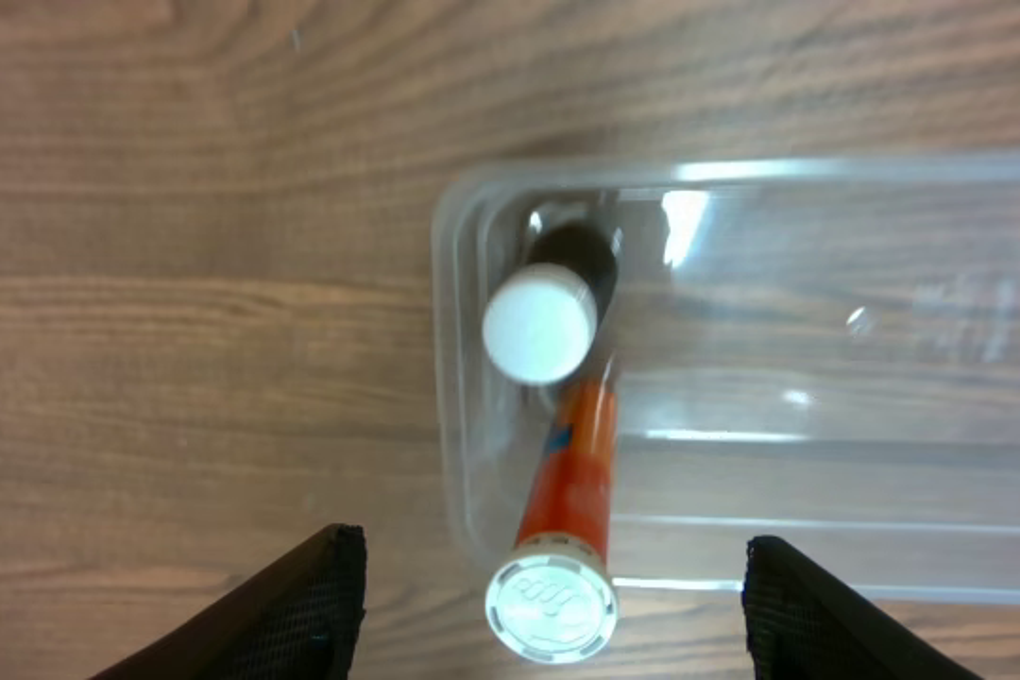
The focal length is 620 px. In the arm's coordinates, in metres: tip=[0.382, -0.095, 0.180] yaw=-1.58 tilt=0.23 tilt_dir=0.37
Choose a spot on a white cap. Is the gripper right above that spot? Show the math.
White cap: pixel (539, 322)
Spot straight below the gripper: (586, 316)
Offset right in the image: about -0.008 m
Offset up in the image: about 0.022 m
Image right, in the arm's axes = (cos(yaw), sin(yaw)) = (cos(-1.58), sin(-1.58)) = (-0.009, -1.000)
Image up, in the arm's axes = (-sin(yaw), cos(yaw)) = (1.000, -0.009)
Move = offset right * image right + offset up * image up = -0.008 * (-0.009, -1.000) + 0.022 * (1.000, -0.009) = (0.022, 0.008) m
Target = tip + move = (0.382, -0.095) + (0.022, 0.008) = (0.404, -0.087) m
Distance to move = sqrt(0.022^2 + 0.008^2) = 0.023 m
Lined up (within 0.02 m)? 0.023 >= 0.02, so no
